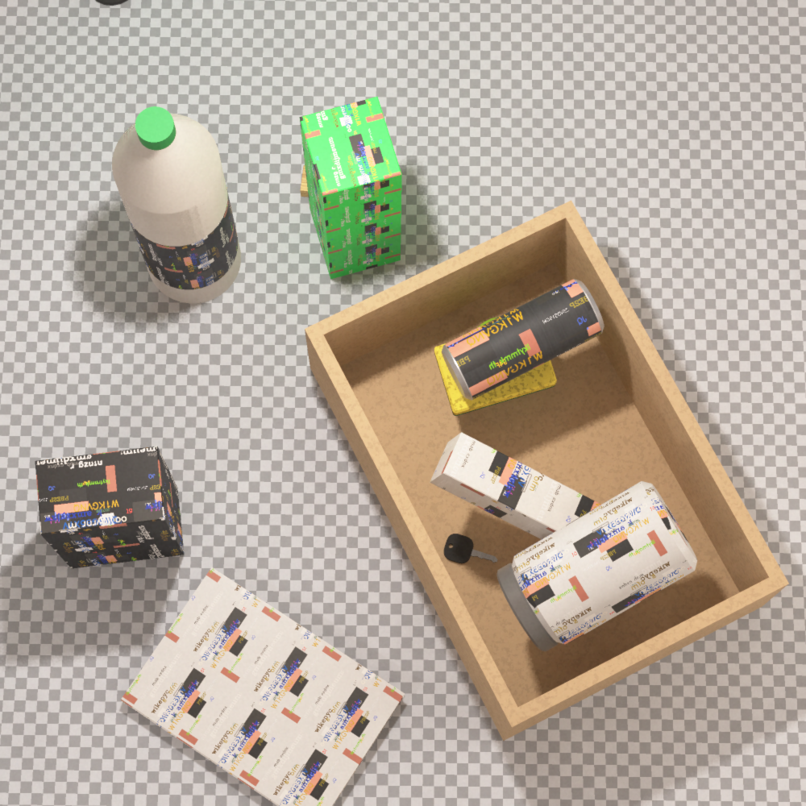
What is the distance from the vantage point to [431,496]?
172.8 centimetres

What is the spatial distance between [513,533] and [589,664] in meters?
0.134

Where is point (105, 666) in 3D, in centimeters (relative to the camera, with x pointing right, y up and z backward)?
(-26.1, -23.2, -168.9)

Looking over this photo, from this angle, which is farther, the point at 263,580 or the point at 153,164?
the point at 263,580

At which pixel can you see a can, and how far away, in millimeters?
[523, 338], 1624 millimeters

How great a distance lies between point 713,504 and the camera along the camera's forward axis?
1652 mm

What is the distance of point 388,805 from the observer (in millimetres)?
1659

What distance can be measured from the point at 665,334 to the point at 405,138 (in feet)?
1.013

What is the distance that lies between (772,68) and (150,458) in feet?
2.370

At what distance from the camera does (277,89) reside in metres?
1.834

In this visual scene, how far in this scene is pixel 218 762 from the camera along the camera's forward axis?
1654 mm

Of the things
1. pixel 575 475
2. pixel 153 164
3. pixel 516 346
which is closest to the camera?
pixel 153 164

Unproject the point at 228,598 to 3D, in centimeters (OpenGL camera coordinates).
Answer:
(-15.4, -17.2, -169.1)

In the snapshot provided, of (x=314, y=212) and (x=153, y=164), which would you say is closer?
(x=153, y=164)

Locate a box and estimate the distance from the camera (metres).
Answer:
(110,507), 1.566 metres

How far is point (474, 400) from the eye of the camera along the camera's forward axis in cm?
167.1

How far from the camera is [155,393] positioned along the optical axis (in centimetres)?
175.4

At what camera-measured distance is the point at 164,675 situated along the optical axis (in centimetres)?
167.3

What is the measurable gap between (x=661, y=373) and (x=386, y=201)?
0.277m
